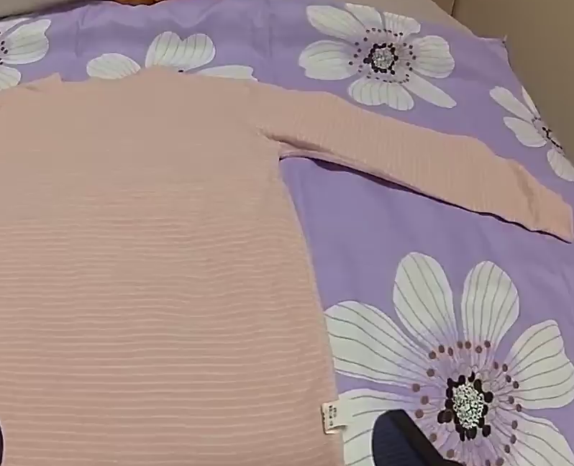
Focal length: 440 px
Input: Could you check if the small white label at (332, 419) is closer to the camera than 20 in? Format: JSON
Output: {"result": true}
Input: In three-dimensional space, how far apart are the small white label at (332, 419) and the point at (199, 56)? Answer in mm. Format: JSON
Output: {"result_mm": 483}
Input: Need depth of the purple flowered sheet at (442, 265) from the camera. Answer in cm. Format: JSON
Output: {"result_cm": 35.3}
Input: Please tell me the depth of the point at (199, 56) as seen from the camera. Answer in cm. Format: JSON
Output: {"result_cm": 55.1}
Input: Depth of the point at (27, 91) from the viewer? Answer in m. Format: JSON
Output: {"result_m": 0.467}
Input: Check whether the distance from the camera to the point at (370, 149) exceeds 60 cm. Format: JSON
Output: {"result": false}
